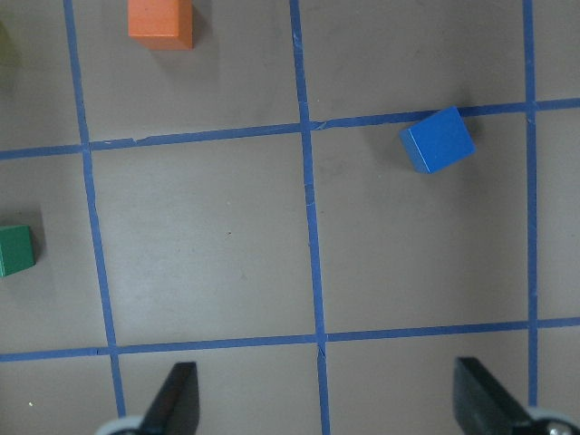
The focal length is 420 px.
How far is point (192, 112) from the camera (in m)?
0.457
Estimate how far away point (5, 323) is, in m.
0.498
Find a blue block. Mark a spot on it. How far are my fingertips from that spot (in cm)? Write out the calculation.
Where the fingertips would meet: pixel (322, 369), depth ≈ 16.0 cm
Blue block: pixel (436, 142), depth ≈ 39.9 cm
Ahead = object depth - fingertip depth = 39.9 - 16.0 = 23.9 cm
Right of the fingertips ≈ 12.5 cm
Down from the fingertips ≈ -12.8 cm
Total distance = √(ahead² + right² + down²) = √(23.9² + 12.5² + (-12.8)²) = 29.9 cm
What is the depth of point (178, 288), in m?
0.483
